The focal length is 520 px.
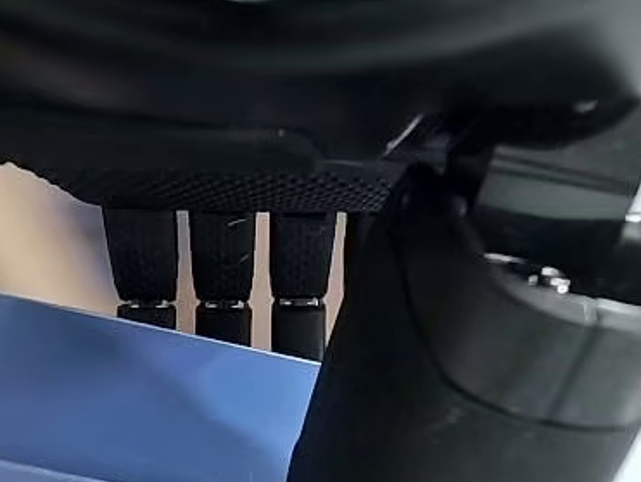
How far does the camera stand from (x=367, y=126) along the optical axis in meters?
0.064

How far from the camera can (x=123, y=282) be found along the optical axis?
136mm

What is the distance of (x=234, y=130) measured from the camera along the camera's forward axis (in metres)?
0.063

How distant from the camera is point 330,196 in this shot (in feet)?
0.355

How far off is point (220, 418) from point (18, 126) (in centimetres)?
6.3

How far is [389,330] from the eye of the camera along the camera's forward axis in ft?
0.207

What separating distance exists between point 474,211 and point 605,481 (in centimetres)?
3.5

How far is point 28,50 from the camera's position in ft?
0.179

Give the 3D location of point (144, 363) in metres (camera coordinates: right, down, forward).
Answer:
(-0.036, 0.025, 0.102)

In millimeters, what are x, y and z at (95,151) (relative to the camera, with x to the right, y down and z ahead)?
(-29, -11, 67)

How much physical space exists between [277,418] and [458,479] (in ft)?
0.160

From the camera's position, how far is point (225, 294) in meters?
0.148

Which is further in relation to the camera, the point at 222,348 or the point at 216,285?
the point at 216,285

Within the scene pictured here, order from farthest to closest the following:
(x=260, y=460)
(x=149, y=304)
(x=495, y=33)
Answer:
(x=149, y=304) → (x=260, y=460) → (x=495, y=33)

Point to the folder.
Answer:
[99, 434]

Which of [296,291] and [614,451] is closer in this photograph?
[614,451]

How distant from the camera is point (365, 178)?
0.103 meters

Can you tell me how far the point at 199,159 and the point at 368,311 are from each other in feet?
0.095
